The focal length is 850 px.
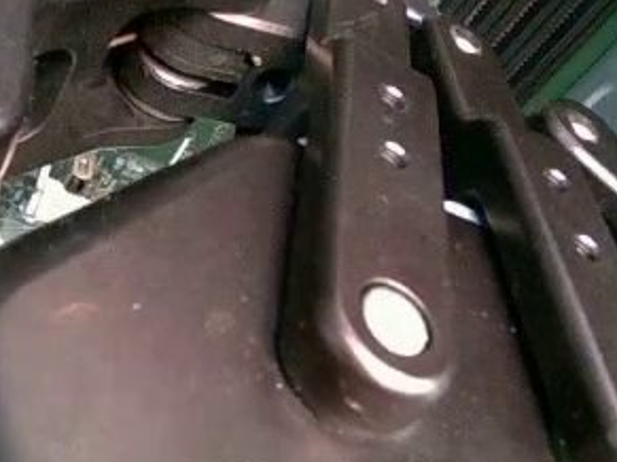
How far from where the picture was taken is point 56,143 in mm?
98

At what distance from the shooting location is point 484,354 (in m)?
0.07

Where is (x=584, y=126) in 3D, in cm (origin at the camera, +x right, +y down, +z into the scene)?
(3.6, -1.4, 11.2)

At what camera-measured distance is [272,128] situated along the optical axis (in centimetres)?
10.4

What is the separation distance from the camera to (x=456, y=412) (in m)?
0.07

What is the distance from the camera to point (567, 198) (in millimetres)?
89

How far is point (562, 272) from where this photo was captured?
7.8 centimetres

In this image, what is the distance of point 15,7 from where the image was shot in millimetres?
76

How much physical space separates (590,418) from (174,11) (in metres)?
0.06

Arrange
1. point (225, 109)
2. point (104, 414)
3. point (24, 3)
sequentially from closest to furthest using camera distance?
1. point (104, 414)
2. point (24, 3)
3. point (225, 109)

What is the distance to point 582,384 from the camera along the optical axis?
7.0 centimetres

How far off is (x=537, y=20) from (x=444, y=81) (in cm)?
11.4

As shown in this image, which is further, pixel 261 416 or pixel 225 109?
pixel 225 109

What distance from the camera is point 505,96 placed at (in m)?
0.11

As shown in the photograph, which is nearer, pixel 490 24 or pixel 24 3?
pixel 24 3

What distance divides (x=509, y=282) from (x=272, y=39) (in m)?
0.04

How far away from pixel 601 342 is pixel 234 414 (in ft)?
0.11

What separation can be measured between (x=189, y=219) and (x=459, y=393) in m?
0.03

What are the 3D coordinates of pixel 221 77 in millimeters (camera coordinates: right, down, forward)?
(-11, -19, 104)

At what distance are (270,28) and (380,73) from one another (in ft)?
0.06

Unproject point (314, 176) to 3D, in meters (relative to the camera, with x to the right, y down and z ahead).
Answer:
(0.001, -0.005, 0.076)

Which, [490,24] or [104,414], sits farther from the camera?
[490,24]

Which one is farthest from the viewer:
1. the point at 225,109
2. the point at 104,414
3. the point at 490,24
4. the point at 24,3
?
the point at 490,24
